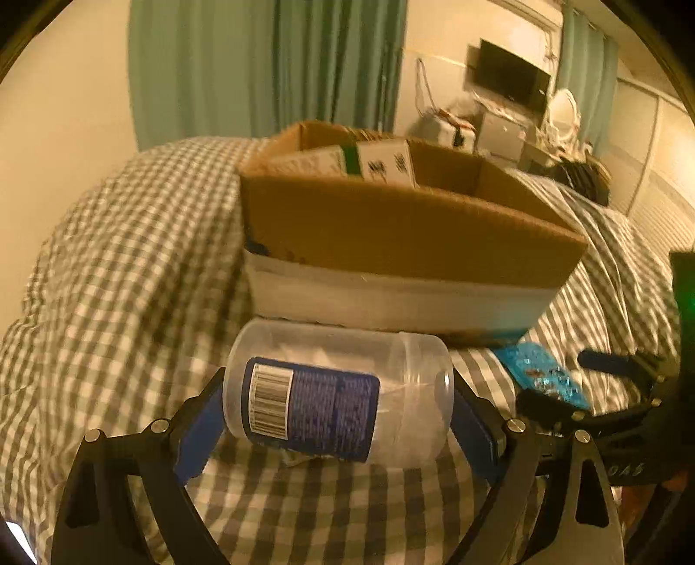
Input: In this picture, how far from the camera is point <541, 294>? Use cm. No need to be exact. Write numbers in words.
Output: fourteen centimetres
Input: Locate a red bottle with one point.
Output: can't see any red bottle
Input: Where in the image can you see a grey-and-white checked bedspread?
Output: <130, 278>
Input: Is it point <539, 371> or point <352, 123> that's closer to the camera?
Output: point <539, 371>
Input: Point to the open cardboard box.
Output: <391, 235>
